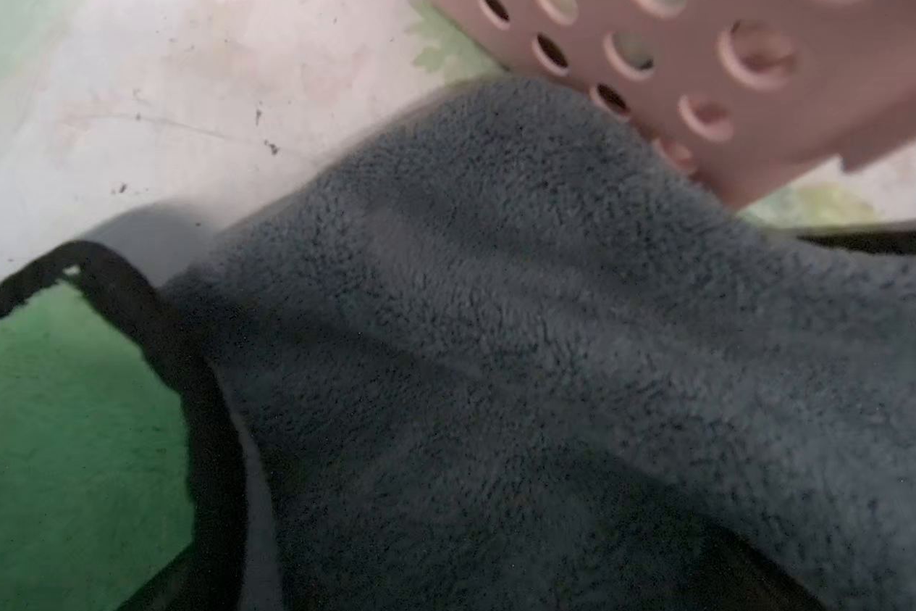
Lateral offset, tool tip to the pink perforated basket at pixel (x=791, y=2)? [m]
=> Should be 0.035m right.
